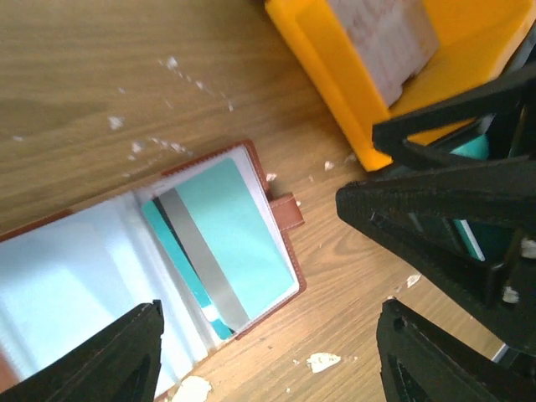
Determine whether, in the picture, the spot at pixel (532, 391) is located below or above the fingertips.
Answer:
below
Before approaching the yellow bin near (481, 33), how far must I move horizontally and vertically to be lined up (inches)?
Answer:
6.7 inches to the right / 3.3 inches up
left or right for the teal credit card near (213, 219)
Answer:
left
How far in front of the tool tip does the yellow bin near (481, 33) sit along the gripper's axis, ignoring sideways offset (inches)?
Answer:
8.7 inches
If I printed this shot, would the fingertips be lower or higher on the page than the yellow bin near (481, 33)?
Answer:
lower
